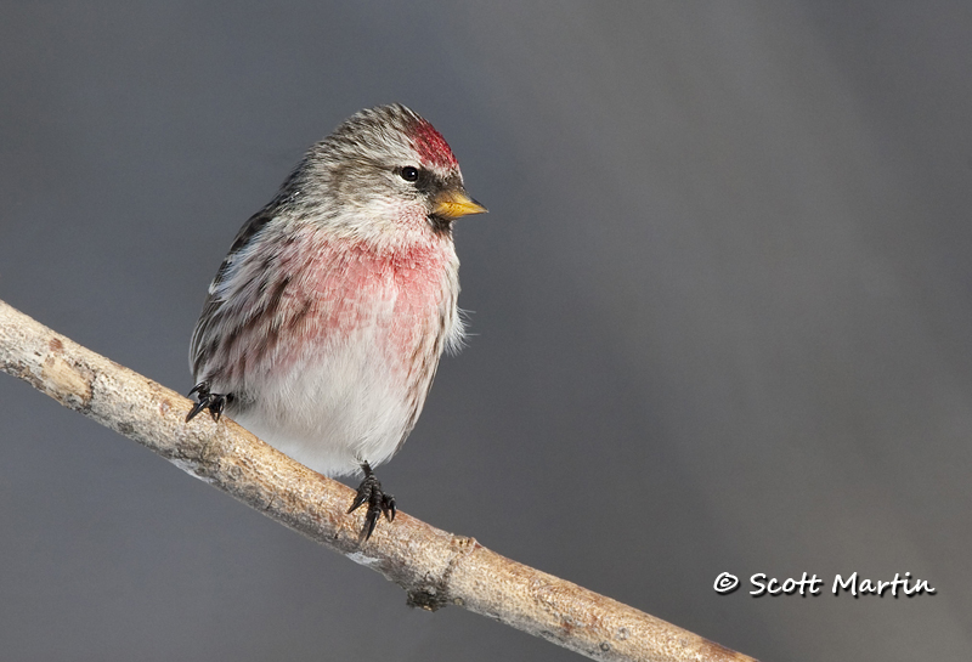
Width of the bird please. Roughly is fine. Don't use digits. six centimetres
